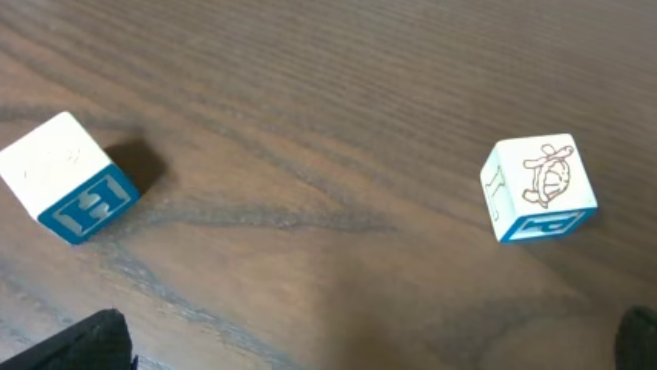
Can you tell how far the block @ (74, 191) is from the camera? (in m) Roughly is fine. about 0.17 m
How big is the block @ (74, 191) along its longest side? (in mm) about 41 mm
